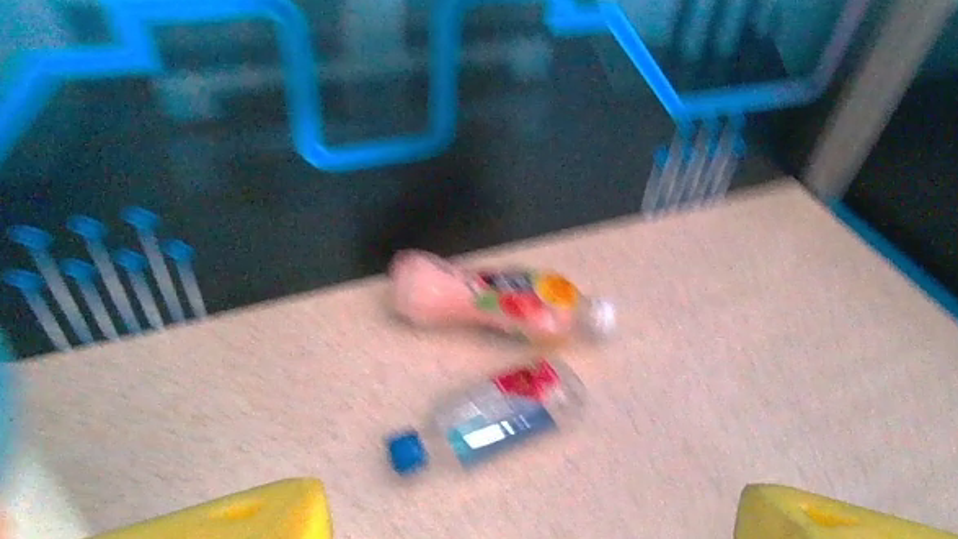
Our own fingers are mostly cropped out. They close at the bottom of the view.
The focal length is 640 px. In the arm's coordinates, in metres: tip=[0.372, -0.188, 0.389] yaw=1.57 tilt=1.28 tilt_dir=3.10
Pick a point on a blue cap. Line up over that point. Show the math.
Blue cap: at (408, 454)
Going straight down, the gripper lands: below the image
Error right in the image ≈ -0.045 m
Error up in the image ≈ 0.208 m
Image right, in the arm's axes = (cos(yaw), sin(yaw)) = (cos(1.57), sin(1.57)) = (0.001, 1.000)
Image up, in the arm's axes = (-sin(yaw), cos(yaw)) = (-1.000, 0.001)
Move = error right · image right + error up · image up = -0.045 · (0.001, 1.000) + 0.208 · (-1.000, 0.001) = (-0.208, -0.045) m
Goal = tip + move = (0.372, -0.188) + (-0.208, -0.045) = (0.164, -0.233) m
Distance to move = √((-0.208)² + (-0.045)²) = 0.213 m
Lined up before the move (within 0.02 m)? 0.213 ≥ 0.02, so no
